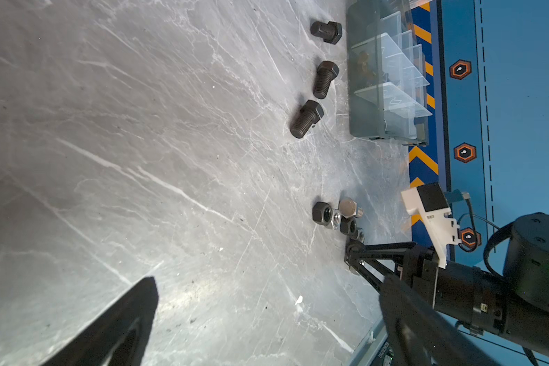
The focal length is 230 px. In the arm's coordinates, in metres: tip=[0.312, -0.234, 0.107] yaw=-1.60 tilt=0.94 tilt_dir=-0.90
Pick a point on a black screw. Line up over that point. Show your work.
Black screw: pixel (328, 31)
Where the gripper would land: (167, 245)
Error right in the image: about 0.185 m
Error up in the image: about 0.212 m
Image right, in the arm's axes = (cos(yaw), sin(yaw)) = (cos(-1.60), sin(-1.60)) = (-0.029, -1.000)
Image up, in the arm's axes = (-sin(yaw), cos(yaw)) = (1.000, -0.029)
Move = error right * image right + error up * image up = 0.185 * (-0.029, -1.000) + 0.212 * (1.000, -0.029) = (0.207, -0.191) m
Target = tip + move = (0.312, -0.234) + (0.207, -0.191) = (0.519, -0.425) m
Distance to move = sqrt(0.207^2 + (-0.191)^2) = 0.282 m
Lined up already (within 0.02 m)? 0.282 >= 0.02, so no
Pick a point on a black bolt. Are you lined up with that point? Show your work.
Black bolt: pixel (311, 112)
Where the gripper would land: (167, 245)
Error right in the image: about 0.144 m
Error up in the image: about 0.108 m
Image right, in the arm's axes = (cos(yaw), sin(yaw)) = (cos(-1.60), sin(-1.60)) = (-0.029, -1.000)
Image up, in the arm's axes = (-sin(yaw), cos(yaw)) = (1.000, -0.029)
Move = error right * image right + error up * image up = 0.144 * (-0.029, -1.000) + 0.108 * (1.000, -0.029) = (0.104, -0.147) m
Target = tip + move = (0.312, -0.234) + (0.104, -0.147) = (0.416, -0.381) m
Distance to move = sqrt(0.104^2 + (-0.147)^2) = 0.180 m
Lined up (within 0.02 m)? 0.180 >= 0.02, so no
